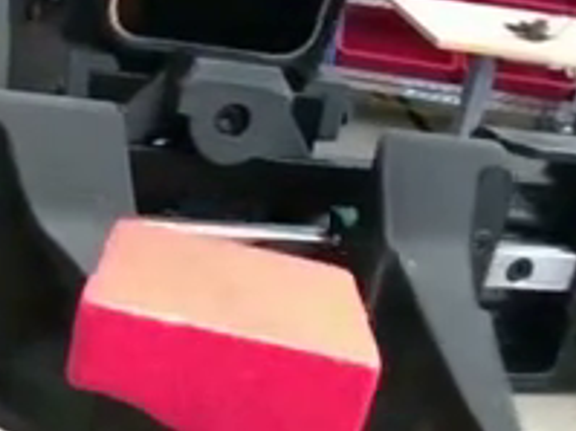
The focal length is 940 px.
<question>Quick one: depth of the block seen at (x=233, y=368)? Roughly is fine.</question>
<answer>The depth is 9 centimeters.</answer>
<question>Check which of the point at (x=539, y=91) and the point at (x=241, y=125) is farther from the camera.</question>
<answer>The point at (x=539, y=91) sits farther back.</answer>
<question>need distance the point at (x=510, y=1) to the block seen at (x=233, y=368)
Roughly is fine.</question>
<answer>I get 426 centimeters.</answer>
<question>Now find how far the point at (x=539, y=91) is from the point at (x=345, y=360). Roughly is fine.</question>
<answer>The distance is about 435 centimeters.</answer>
